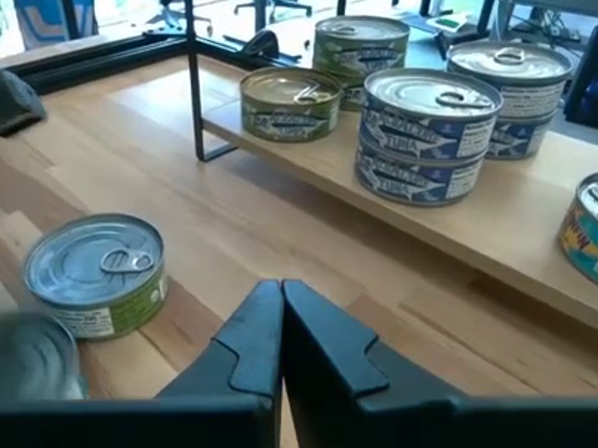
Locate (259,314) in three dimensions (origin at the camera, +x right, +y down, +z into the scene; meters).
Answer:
(-0.007, 0.016, 0.085)

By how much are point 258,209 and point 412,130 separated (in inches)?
5.66

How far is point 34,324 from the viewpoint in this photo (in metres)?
0.249

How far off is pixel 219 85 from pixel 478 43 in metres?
0.315

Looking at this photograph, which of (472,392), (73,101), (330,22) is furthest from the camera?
(73,101)

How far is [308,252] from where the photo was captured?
35.3cm

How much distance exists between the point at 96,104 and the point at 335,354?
0.553m

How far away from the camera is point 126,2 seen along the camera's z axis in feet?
10.365

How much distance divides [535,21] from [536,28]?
0.054 meters

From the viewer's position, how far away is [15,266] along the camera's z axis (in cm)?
31.5

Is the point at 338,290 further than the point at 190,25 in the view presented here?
No

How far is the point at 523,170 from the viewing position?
37.5cm

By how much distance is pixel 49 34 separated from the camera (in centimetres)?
250.1

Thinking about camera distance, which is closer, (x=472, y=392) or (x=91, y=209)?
(x=472, y=392)

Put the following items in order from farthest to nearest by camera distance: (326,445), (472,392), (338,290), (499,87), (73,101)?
1. (73,101)
2. (499,87)
3. (338,290)
4. (472,392)
5. (326,445)

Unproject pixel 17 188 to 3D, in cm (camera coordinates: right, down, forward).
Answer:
(-24.5, -3.1, 39.2)

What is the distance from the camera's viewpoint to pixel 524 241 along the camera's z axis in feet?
1.005

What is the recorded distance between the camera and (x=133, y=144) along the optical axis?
18.46 inches

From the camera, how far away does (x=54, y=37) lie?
250.0 centimetres

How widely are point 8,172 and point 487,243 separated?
0.399 m

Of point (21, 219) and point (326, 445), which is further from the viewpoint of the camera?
point (21, 219)

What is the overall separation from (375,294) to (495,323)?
7.3 cm

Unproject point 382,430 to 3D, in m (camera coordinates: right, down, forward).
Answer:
(0.009, 0.022, 0.053)
